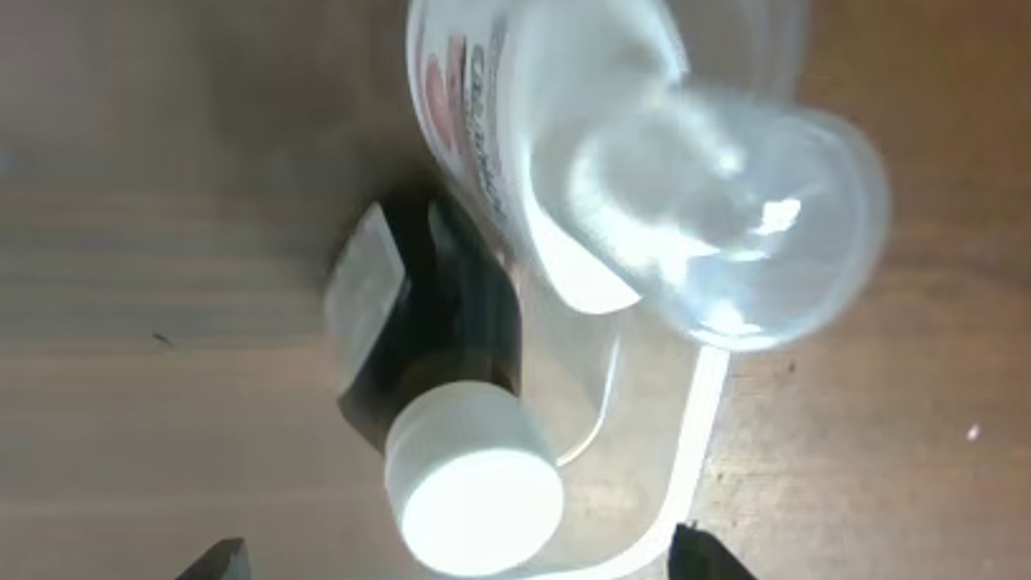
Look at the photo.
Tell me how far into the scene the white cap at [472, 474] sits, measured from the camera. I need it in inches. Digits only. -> 5.4
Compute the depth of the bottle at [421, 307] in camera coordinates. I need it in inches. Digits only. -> 6.9
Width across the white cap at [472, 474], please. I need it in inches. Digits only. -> 1.1
